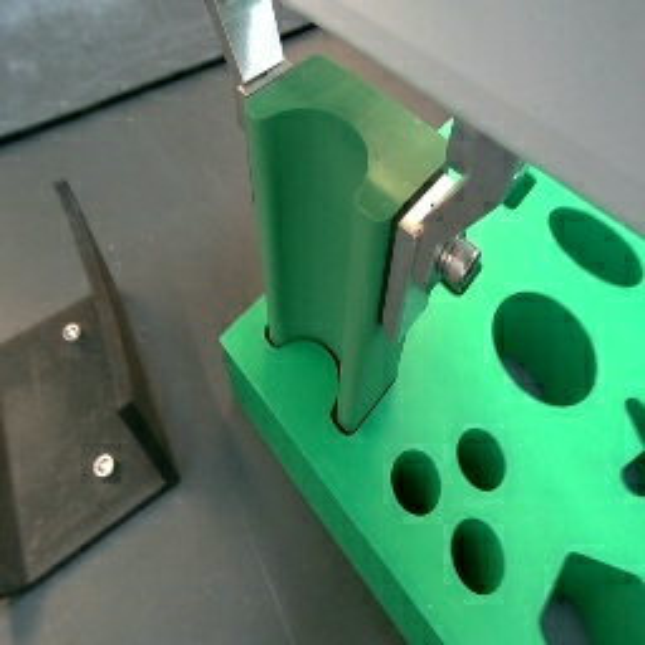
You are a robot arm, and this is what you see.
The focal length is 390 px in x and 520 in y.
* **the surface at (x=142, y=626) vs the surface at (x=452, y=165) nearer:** The surface at (x=452, y=165).
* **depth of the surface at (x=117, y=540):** 20.4 centimeters.
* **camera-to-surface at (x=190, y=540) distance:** 20.5 centimeters.
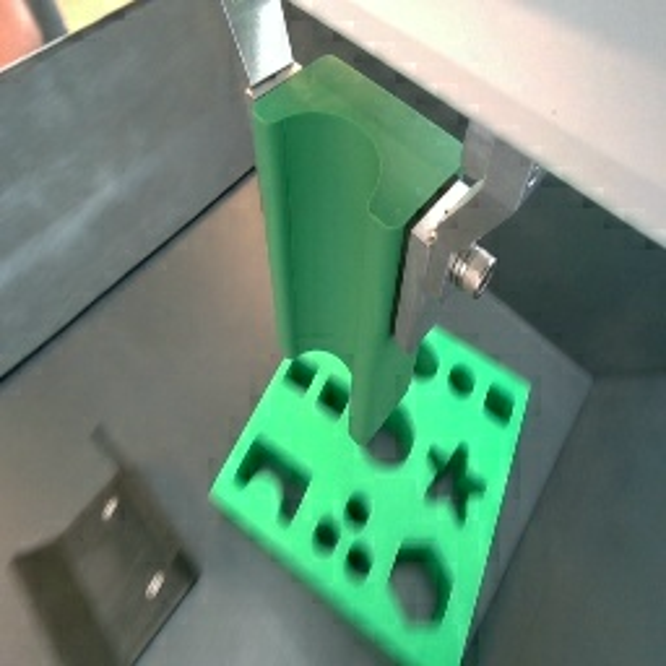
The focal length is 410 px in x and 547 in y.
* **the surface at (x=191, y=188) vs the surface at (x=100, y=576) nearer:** The surface at (x=100, y=576).
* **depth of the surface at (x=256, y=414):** 39.7 centimeters.
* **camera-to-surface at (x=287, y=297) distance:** 17.9 centimeters.
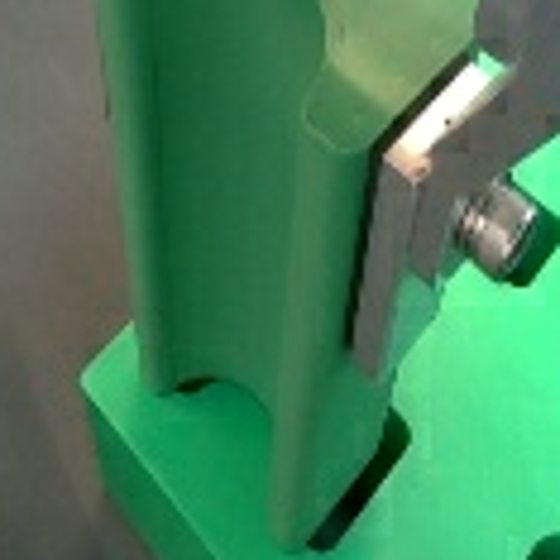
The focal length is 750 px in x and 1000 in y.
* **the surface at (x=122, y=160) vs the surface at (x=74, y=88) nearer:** The surface at (x=122, y=160).
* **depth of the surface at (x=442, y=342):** 21.4 centimeters.
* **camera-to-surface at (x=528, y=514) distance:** 19.1 centimeters.
